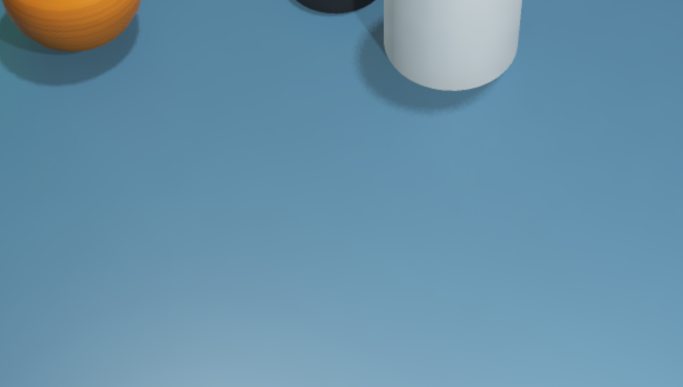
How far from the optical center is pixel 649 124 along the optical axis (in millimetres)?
897

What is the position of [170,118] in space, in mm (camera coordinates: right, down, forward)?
(-99, -44, 908)

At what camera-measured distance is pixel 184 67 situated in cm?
93.2

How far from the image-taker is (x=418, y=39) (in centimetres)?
89.0

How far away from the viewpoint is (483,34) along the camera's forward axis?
88.2cm

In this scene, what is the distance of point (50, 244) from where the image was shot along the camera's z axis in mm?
856

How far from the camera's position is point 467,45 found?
0.89 meters

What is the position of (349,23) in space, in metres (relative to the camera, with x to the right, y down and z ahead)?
(0.005, -0.103, 0.951)

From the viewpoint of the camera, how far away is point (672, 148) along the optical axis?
0.89m

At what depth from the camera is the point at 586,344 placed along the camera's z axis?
80.8 centimetres

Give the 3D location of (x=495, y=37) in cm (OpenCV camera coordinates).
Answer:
(8.8, -8.9, 89.1)

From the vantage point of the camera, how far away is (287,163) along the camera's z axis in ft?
2.91
